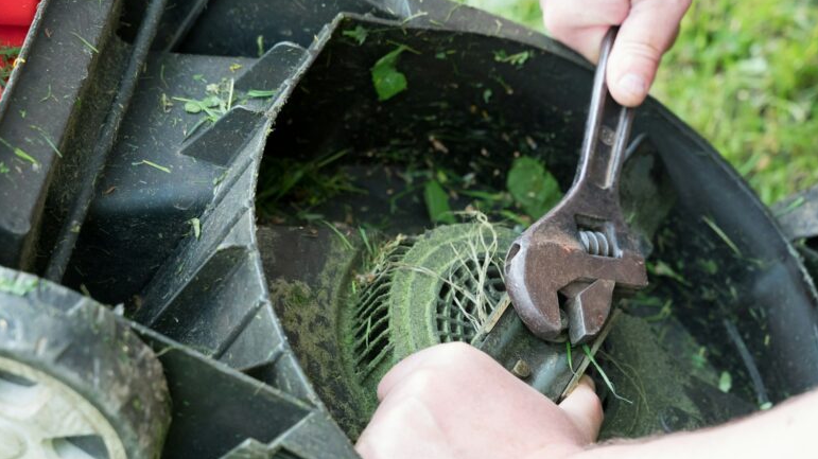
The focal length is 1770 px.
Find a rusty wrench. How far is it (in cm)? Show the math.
Pixel: (580, 235)
Endpoints: (556, 339), (616, 29)
Apparent size = sqrt((616 - 556)^2 + (339 - 29)^2) = 316 px
Actual size: about 16.5 cm
Distance from the camera = focal length * actual size / apparent size = 1770 * 16.5 / 316 = 92.4 cm
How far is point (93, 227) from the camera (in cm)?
88.0
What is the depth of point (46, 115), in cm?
83.1
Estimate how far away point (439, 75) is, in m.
1.007
